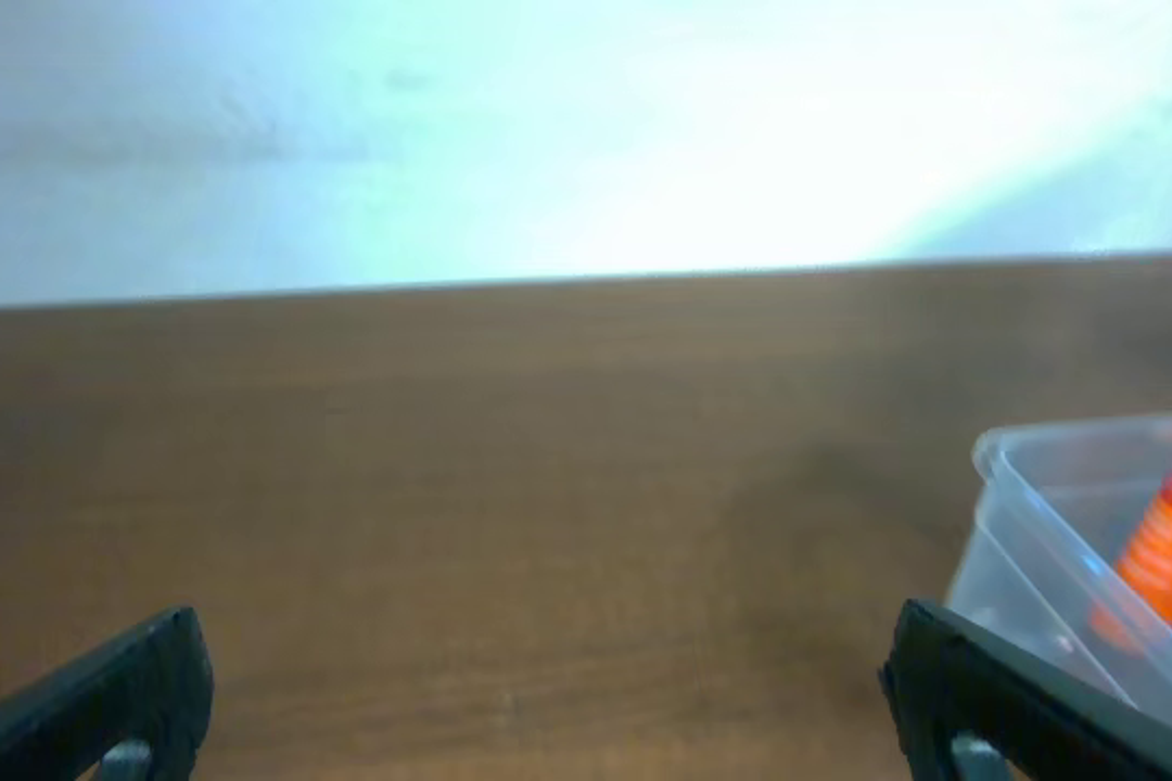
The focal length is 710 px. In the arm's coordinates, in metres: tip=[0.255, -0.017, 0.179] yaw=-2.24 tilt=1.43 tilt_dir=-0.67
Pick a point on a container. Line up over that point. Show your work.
Container: pixel (1071, 474)
Going straight down, the gripper lands: below the picture
Gap right in the picture ≈ 0.224 m
Gap up in the picture ≈ 0.172 m
Picture right, in the arm's axes = (cos(yaw), sin(yaw)) = (cos(-2.24), sin(-2.24)) = (-0.620, -0.784)
Picture up, in the arm's axes = (-sin(yaw), cos(yaw)) = (0.784, -0.620)
Move = gap right × picture right + gap up × picture up = 0.224 × (-0.620, -0.784) + 0.172 × (0.784, -0.620) = (-0.004, -0.282) m
Goal = tip + move = (0.255, -0.017) + (-0.004, -0.282) = (0.251, -0.299) m
Distance to move = √((-0.004)² + (-0.282)²) = 0.282 m
Lined up to begin with (within 0.02 m)? 0.282 ≥ 0.02, so no
